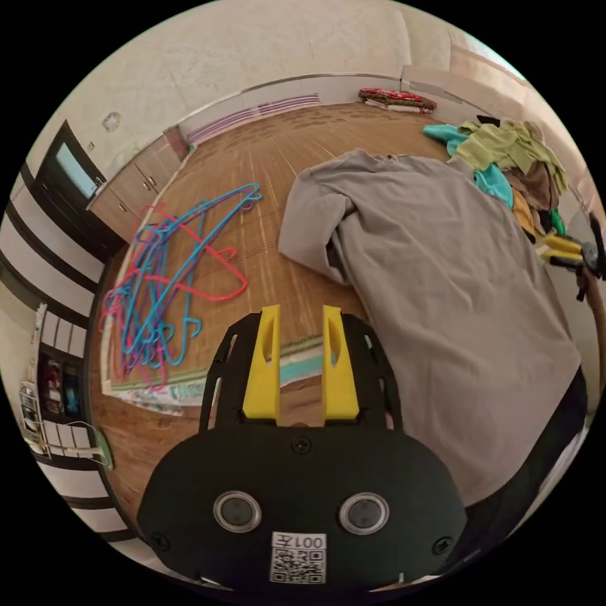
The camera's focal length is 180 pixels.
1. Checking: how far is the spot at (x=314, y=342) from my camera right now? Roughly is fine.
~8 inches.
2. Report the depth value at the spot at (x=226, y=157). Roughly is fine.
~24 inches.
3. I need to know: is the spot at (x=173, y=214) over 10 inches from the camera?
Yes.
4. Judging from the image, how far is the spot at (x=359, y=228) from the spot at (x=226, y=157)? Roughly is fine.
~32 inches.
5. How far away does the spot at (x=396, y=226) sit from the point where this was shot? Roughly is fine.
~9 inches.
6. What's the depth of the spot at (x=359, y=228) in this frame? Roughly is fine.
~10 inches.
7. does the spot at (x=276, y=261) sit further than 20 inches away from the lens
No.
